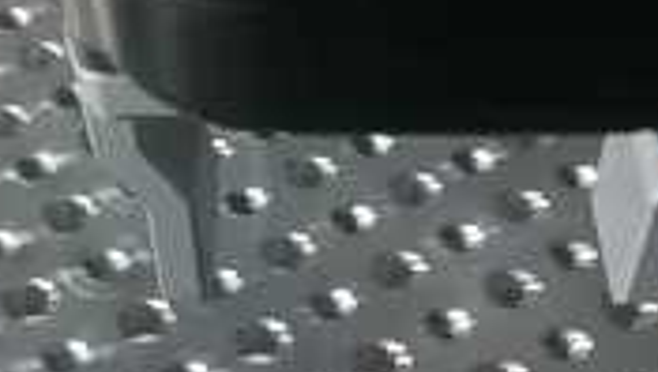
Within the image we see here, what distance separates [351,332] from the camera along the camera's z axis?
0.631 ft

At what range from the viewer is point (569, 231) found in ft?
0.686

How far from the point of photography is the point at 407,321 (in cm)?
19.4

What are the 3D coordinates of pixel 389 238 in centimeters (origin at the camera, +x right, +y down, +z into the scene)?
(1.1, 1.0, 20.6)

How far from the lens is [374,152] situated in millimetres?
221

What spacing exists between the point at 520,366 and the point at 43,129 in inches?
3.99

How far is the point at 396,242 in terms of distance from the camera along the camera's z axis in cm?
20.6

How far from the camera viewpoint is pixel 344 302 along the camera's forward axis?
7.81 inches

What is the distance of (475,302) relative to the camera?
19.7 cm

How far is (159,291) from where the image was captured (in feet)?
0.644

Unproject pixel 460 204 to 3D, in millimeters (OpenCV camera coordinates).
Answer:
(25, 4, 212)

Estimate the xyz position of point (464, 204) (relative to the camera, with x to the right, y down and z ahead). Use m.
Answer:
(0.025, 0.004, 0.213)

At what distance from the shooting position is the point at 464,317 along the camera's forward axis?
196 mm
